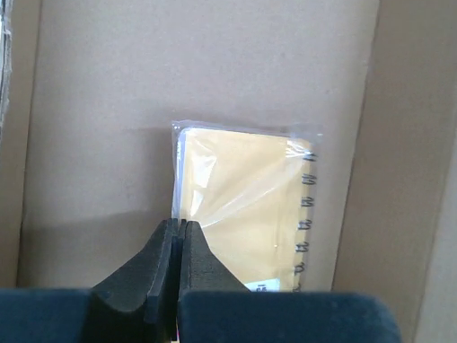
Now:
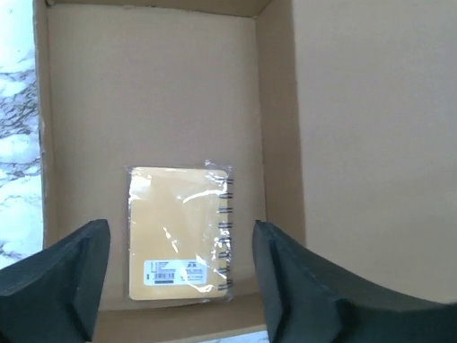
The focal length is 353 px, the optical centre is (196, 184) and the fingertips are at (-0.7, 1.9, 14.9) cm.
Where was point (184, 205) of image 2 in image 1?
[256, 190]
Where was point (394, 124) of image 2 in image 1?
out of view
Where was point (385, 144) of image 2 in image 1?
out of view
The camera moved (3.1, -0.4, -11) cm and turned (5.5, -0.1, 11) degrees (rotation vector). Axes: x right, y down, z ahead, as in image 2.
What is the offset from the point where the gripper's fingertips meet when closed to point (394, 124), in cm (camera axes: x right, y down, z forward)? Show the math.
In image 1: out of view, so can't triangulate
Depth ~ 26.6 cm
Right of the camera ~ 15.1 cm
Down from the camera ~ -4.6 cm
From the fingertips = (right, down, depth) - fingertips = (15.1, -4.6, 26.6) - (-0.7, 1.9, 14.9) = (15.8, -6.5, 11.7) cm
Between the fingers? no
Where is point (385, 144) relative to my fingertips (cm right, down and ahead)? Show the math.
In image 1: out of view, so can't triangulate
Depth ~ 26.6 cm
Right of the camera ~ 14.4 cm
Down from the camera ~ -3.1 cm
From the fingertips = (right, down, depth) - fingertips = (14.4, -3.1, 26.6) - (-0.7, 1.9, 14.9) = (15.1, -5.0, 11.7) cm
Between the fingers? no
